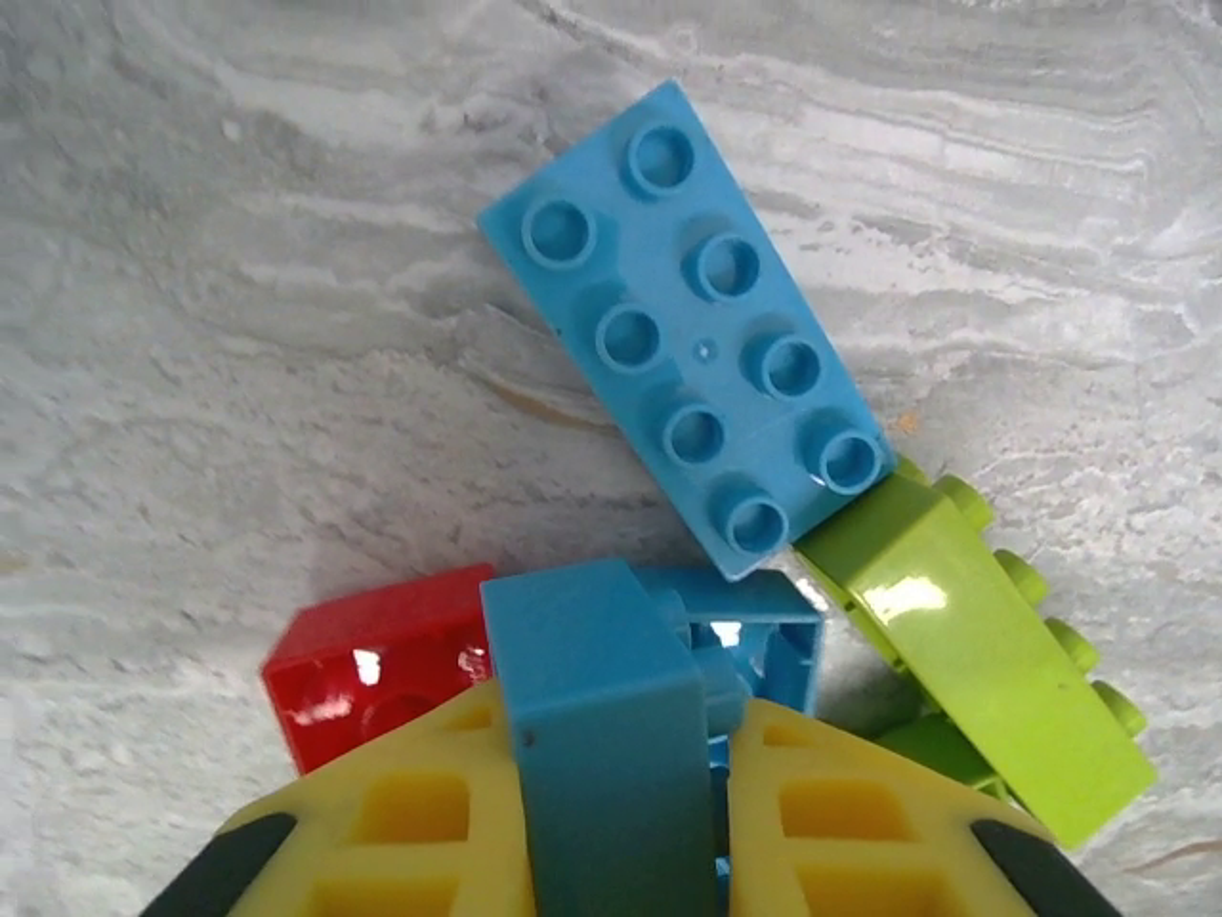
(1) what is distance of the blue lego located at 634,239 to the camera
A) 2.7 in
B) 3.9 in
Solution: B
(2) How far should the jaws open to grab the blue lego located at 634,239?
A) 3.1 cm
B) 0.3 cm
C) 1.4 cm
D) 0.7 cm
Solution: A
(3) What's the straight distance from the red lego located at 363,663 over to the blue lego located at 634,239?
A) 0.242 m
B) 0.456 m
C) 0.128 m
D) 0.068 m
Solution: D
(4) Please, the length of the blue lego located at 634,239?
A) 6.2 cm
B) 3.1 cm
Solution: A
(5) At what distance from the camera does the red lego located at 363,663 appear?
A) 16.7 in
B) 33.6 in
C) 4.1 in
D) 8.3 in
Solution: C
